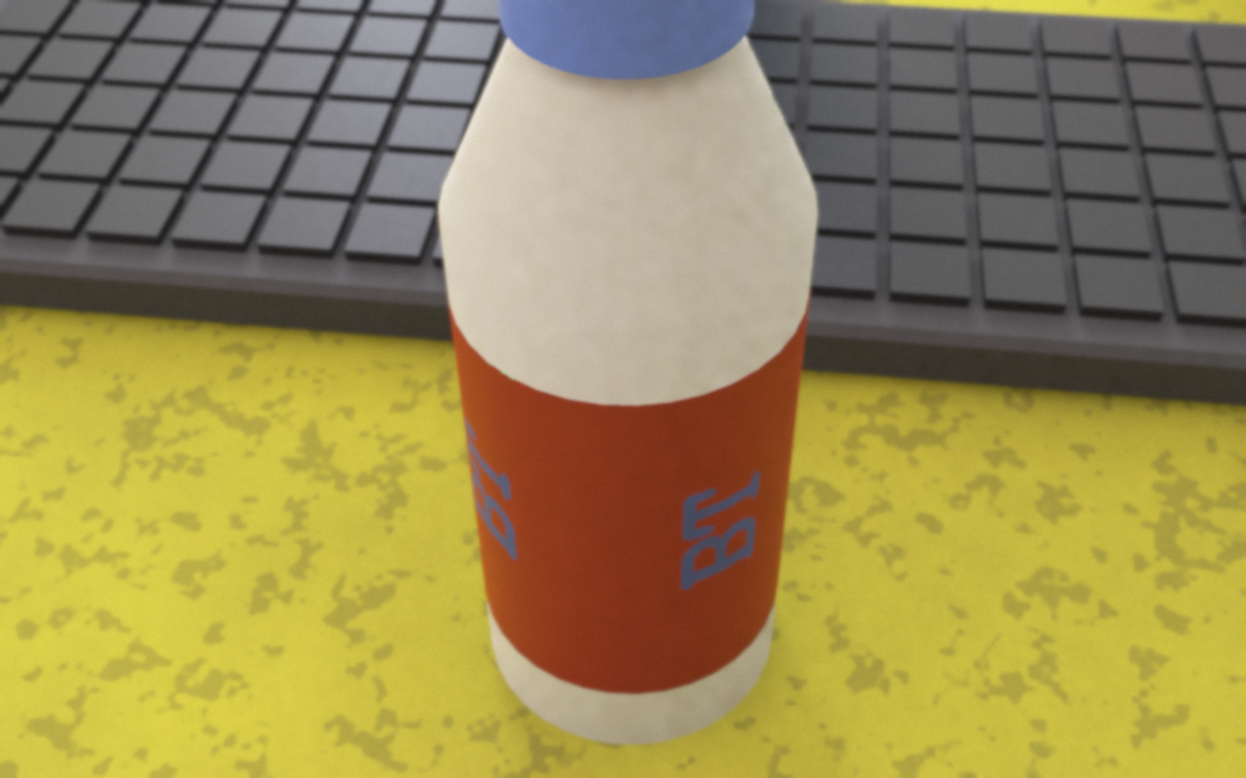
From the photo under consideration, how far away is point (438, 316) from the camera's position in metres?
0.302

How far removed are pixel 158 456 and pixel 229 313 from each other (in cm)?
3.8

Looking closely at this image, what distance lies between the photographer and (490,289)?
0.178m

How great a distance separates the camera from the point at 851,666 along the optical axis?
0.821ft

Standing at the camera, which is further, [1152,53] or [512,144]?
[1152,53]

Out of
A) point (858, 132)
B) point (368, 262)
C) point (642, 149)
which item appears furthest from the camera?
point (858, 132)

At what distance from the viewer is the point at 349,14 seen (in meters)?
0.374

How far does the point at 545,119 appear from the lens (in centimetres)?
16.7

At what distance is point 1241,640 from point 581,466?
133 millimetres

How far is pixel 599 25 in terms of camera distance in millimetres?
156

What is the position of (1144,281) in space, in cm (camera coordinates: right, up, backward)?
(10.6, 2.2, -29.5)

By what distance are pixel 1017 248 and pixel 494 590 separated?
14.2 centimetres

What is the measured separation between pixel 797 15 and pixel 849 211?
81 mm

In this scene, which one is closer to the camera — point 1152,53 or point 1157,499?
point 1157,499

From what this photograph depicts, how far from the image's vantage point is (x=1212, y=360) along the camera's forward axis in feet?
0.934

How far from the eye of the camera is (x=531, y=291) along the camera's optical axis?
175 millimetres

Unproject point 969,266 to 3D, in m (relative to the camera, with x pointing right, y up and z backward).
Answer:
(0.073, 0.026, -0.304)

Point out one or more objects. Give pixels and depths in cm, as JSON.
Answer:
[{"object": "keyboard", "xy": [899, 119], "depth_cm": 33.7}]
